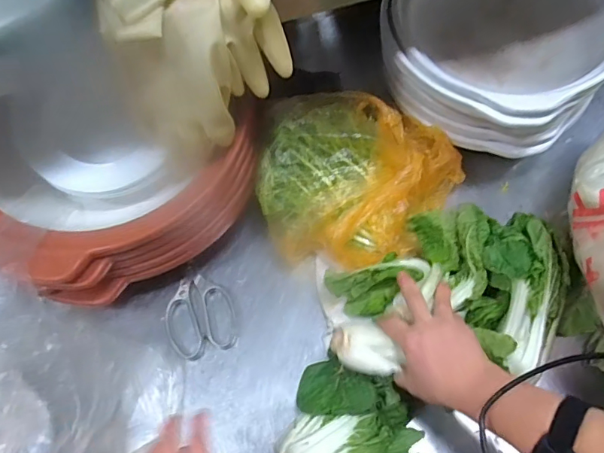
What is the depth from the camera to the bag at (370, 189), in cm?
65.0
